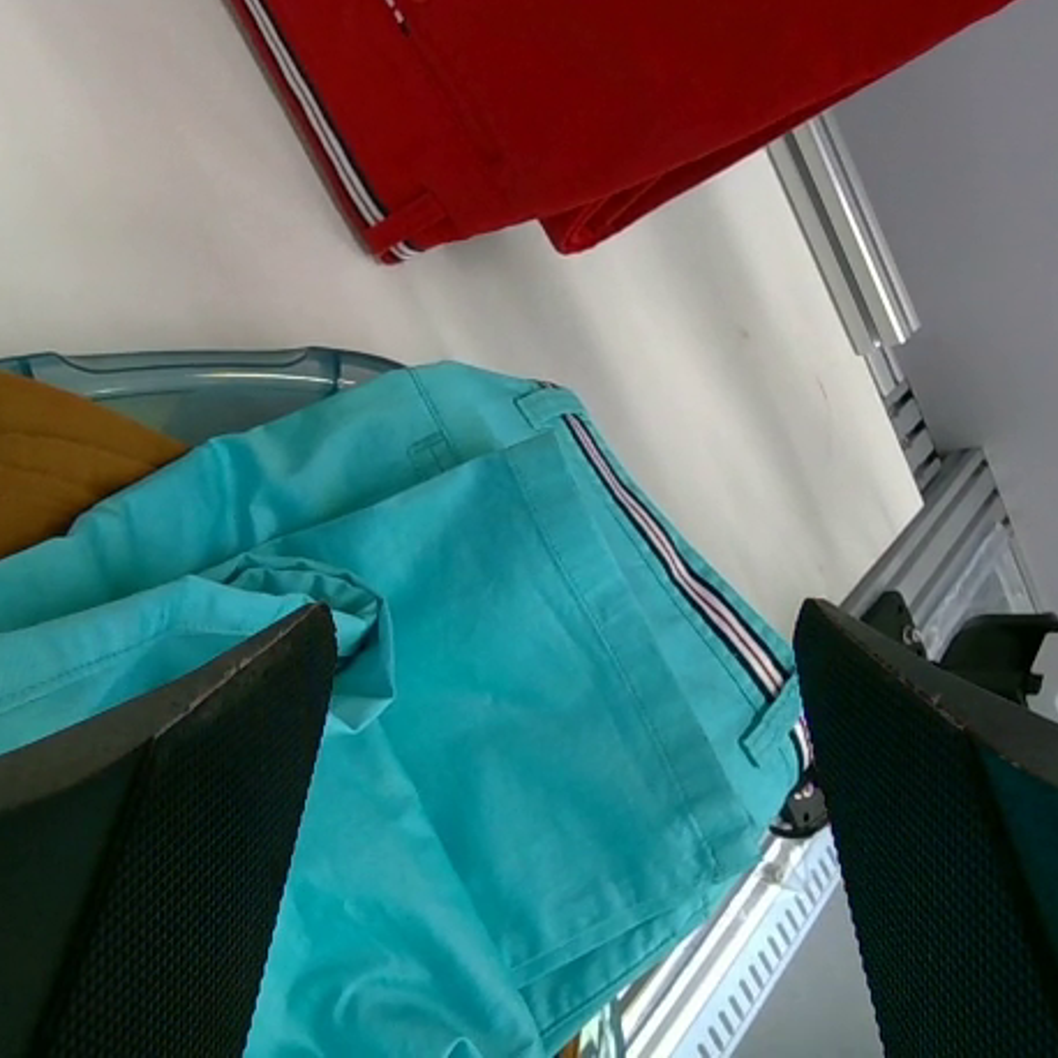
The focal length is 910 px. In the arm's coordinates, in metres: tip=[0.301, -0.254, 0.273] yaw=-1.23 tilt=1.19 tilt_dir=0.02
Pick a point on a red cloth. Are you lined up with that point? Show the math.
Red cloth: pixel (474, 88)
Going straight down, the gripper lands at: (152, 659)
Error right in the picture ≈ 0.062 m
Error up in the picture ≈ 0.203 m
Picture right, in the arm's axes = (cos(yaw), sin(yaw)) = (cos(-1.23), sin(-1.23)) = (0.334, -0.942)
Picture up, in the arm's axes = (-sin(yaw), cos(yaw)) = (0.942, 0.334)
Move = error right × picture right + error up × picture up = 0.062 × (0.334, -0.942) + 0.203 × (0.942, 0.334) = (0.212, 0.009) m
Goal = tip + move = (0.301, -0.254) + (0.212, 0.009) = (0.513, -0.245) m
Distance to move = √(0.212² + 0.009²) = 0.212 m
Lined up (within 0.02 m)? 0.212 ≥ 0.02, so no
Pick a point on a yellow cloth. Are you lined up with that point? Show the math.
Yellow cloth: pixel (21, 456)
Going straight down, the gripper lands at: (152, 659)
Error right in the picture ≈ -0.063 m
Error up in the picture ≈ 0.049 m
Picture right, in the arm's axes = (cos(yaw), sin(yaw)) = (cos(-1.23), sin(-1.23)) = (0.334, -0.942)
Picture up, in the arm's axes = (-sin(yaw), cos(yaw)) = (0.942, 0.334)
Move = error right × picture right + error up × picture up = -0.063 × (0.334, -0.942) + 0.049 × (0.942, 0.334) = (0.025, 0.076) m
Goal = tip + move = (0.301, -0.254) + (0.025, 0.076) = (0.326, -0.178) m
Distance to move = √(0.025² + 0.076²) = 0.080 m
Lined up (within 0.02 m)? 0.080 ≥ 0.02, so no
